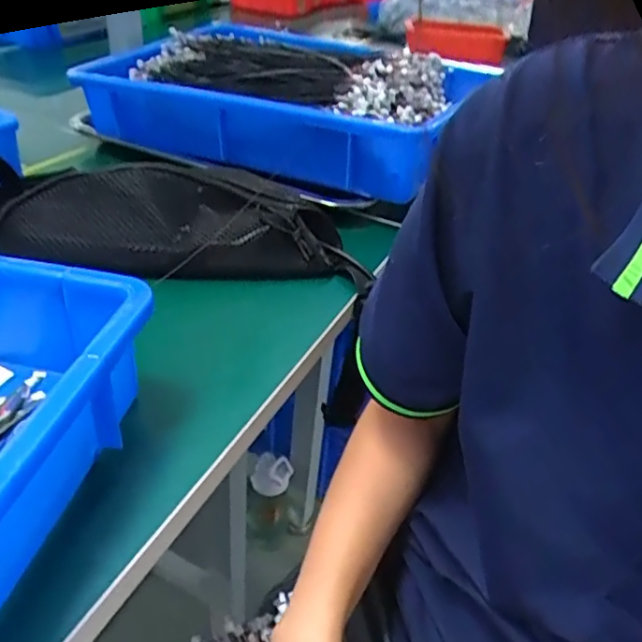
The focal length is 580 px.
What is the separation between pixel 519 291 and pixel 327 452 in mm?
818

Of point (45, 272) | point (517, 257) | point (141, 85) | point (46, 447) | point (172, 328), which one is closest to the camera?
point (46, 447)

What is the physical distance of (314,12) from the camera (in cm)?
160.2

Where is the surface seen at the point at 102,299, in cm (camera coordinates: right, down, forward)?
(-12.7, -1.2, 33.7)

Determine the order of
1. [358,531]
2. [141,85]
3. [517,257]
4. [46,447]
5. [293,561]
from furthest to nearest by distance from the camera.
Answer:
[293,561]
[141,85]
[358,531]
[517,257]
[46,447]

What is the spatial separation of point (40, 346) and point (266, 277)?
0.18m

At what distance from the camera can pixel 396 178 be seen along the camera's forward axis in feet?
1.75

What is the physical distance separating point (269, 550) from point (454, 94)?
0.84m

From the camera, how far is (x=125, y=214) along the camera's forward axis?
0.48 meters

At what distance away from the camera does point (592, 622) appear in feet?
0.98

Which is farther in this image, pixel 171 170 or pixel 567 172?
pixel 171 170

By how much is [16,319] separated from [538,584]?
1.112ft

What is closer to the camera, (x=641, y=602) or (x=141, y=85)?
(x=641, y=602)

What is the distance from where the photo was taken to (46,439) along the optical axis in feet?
0.79

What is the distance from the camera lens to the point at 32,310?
353mm

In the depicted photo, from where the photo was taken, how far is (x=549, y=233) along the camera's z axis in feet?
0.86

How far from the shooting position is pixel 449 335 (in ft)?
1.07

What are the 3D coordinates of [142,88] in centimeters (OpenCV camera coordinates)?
(-19.5, -25.4, 63.6)

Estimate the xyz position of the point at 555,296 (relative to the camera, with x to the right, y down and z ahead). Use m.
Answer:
(0.106, -0.011, 0.262)

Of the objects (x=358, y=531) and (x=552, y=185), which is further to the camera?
(x=358, y=531)

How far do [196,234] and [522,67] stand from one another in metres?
0.28

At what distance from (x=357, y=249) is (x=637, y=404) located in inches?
13.80

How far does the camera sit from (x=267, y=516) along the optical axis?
38.97 inches
